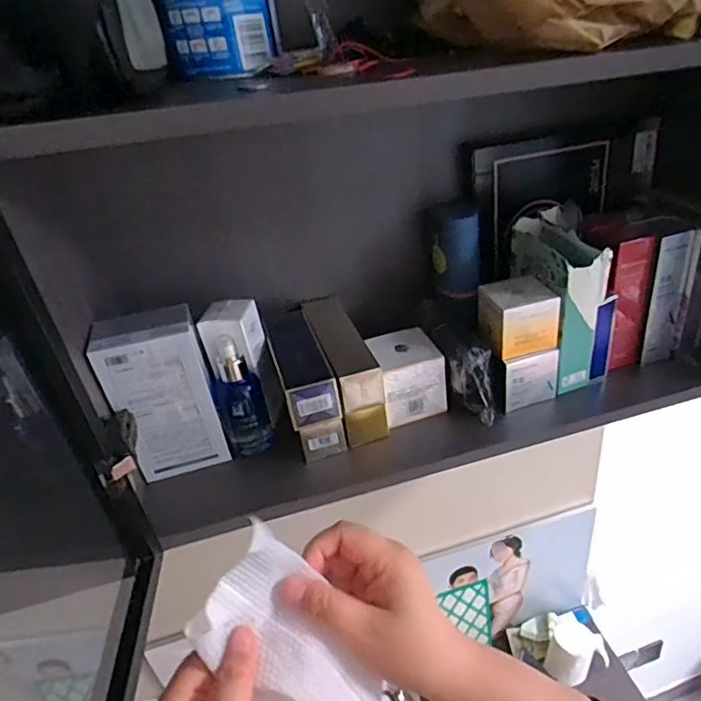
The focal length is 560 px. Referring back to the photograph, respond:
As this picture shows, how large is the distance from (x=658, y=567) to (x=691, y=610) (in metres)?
0.173

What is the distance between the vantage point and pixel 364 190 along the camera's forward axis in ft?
2.385

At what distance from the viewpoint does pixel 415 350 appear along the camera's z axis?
64.5cm

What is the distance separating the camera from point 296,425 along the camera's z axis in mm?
599

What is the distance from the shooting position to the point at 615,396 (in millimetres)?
688

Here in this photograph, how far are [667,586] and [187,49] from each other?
1.963 metres

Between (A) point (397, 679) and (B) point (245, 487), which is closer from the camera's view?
(A) point (397, 679)

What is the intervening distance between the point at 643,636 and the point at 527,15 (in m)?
1.999

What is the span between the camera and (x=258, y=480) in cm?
65.7

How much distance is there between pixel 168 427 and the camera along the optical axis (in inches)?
23.71

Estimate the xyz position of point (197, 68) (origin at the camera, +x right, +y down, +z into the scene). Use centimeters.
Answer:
(-13.1, -24.5, 52.0)

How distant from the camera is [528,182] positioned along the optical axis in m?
0.785

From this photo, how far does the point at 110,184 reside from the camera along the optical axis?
64.1cm

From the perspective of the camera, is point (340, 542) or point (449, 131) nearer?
point (340, 542)

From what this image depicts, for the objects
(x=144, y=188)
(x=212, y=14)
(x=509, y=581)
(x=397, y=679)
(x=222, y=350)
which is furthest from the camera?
(x=509, y=581)

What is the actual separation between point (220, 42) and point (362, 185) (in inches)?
10.28

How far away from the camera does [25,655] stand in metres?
1.021

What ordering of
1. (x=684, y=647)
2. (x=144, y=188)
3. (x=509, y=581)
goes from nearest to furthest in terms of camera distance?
1. (x=144, y=188)
2. (x=509, y=581)
3. (x=684, y=647)

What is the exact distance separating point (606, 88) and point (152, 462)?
717 millimetres

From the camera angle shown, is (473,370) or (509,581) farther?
(509,581)

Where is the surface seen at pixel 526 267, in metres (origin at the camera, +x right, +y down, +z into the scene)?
(0.213, -0.100, 0.667)

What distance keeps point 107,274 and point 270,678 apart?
0.475 meters

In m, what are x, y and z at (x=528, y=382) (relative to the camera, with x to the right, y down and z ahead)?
(0.208, 0.038, 0.640)
